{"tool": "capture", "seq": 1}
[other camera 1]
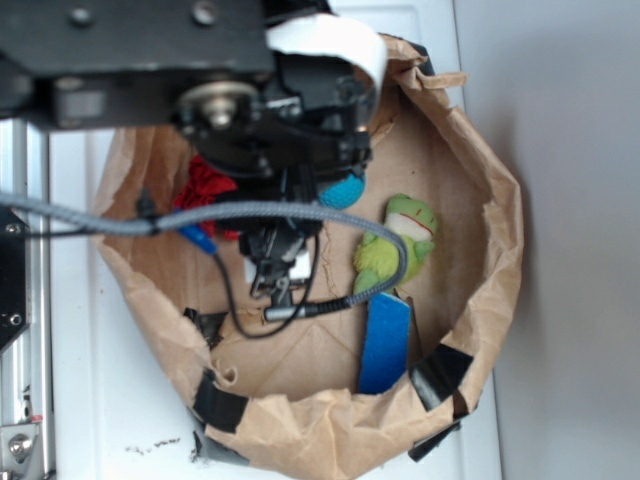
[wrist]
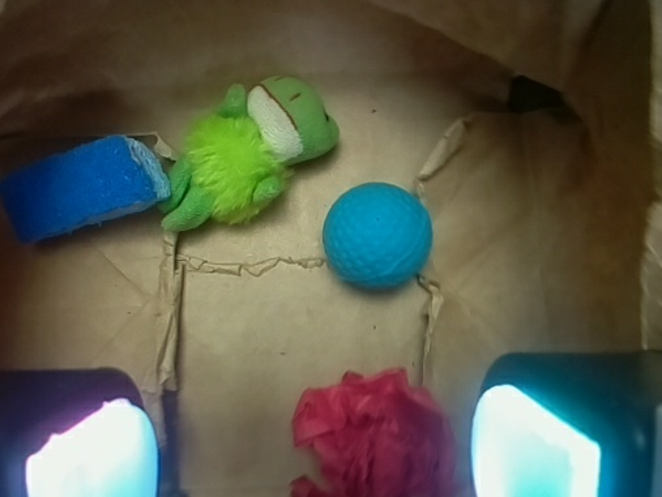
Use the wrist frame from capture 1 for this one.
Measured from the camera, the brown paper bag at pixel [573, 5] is 9.5cm away.
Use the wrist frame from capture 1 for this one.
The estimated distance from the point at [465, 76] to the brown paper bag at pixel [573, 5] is 9.6cm.
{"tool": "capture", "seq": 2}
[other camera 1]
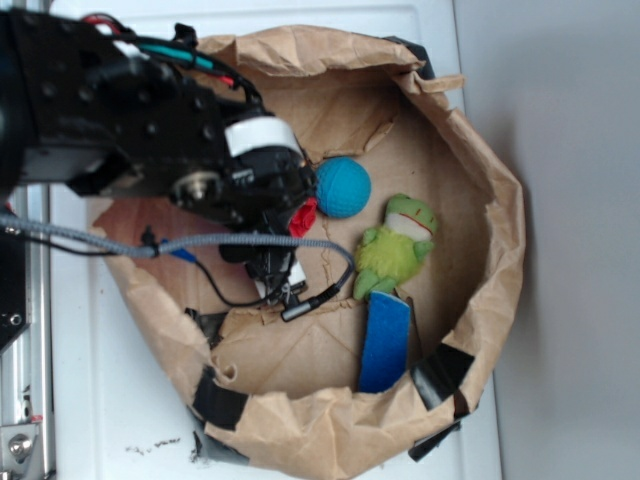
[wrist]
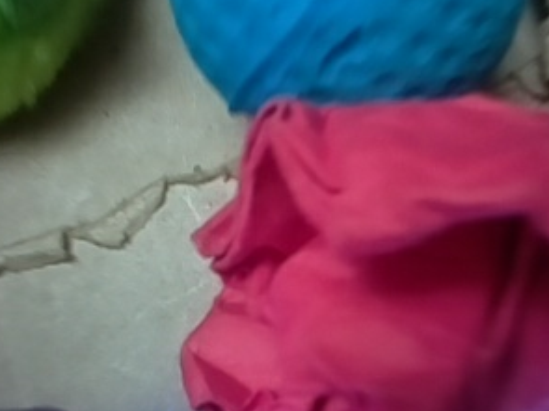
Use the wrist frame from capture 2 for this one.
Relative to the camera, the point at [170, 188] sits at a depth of 9.1cm.
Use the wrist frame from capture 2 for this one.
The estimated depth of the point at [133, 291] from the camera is 8.8cm.
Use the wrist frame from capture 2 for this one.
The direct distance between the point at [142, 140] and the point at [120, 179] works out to 0.7cm.
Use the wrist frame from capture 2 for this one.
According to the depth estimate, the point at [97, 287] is 8.9cm from the camera.
